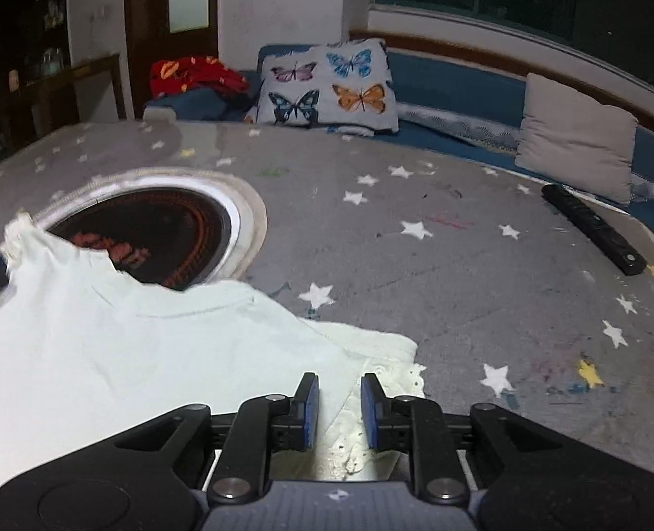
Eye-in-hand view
Q: Give me the depth of the surface at (x=255, y=417). Tell me briefly.
A: 0.084m.
Q: At what distance from the camera does the surface at (x=212, y=52) appear? Tell me briefly.
A: 1.936m.
Q: Quick one: depth of the surface at (x=155, y=81)? Tell me briefly.
A: The camera is 1.311m from the surface at (x=155, y=81).
